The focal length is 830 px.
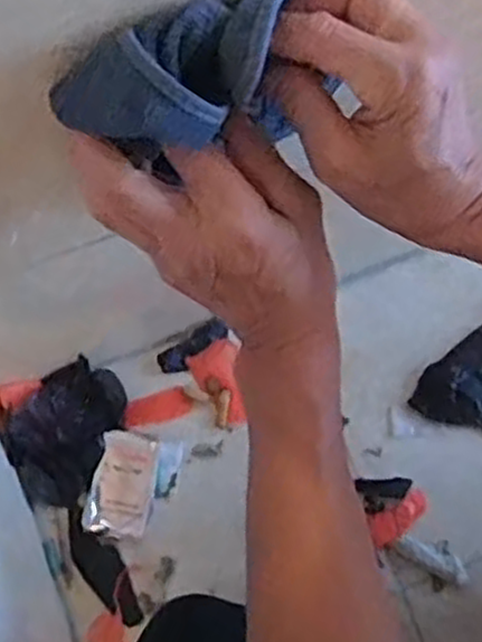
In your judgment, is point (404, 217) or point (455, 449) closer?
point (404, 217)

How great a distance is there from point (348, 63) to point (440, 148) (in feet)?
0.18

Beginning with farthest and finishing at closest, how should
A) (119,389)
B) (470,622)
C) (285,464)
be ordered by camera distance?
(119,389)
(470,622)
(285,464)

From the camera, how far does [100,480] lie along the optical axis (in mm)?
766

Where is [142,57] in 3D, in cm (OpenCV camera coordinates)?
(-3.9, -10.4, 33.9)

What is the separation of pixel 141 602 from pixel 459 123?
54.5cm

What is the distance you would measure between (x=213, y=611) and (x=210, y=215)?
0.29 meters

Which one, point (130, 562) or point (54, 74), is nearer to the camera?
point (54, 74)

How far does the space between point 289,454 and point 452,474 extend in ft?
1.41

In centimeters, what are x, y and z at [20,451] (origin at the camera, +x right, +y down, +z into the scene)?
(-20.4, 12.1, 76.5)

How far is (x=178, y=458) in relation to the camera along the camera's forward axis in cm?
78.5

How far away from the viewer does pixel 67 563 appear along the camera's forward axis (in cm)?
75.2

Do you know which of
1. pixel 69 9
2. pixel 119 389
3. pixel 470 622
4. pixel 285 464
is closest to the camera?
pixel 69 9

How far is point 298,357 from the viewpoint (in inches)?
15.45

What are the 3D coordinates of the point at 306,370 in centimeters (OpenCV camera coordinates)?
(3.1, 2.4, 39.2)

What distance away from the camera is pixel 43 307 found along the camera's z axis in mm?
800

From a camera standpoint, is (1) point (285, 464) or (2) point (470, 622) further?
(2) point (470, 622)

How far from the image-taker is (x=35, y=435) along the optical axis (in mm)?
762

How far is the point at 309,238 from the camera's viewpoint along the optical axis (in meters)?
0.40

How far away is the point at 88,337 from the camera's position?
2.659 feet

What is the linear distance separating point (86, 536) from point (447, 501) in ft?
1.11

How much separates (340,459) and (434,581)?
0.41 metres

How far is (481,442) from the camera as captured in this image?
0.77 m
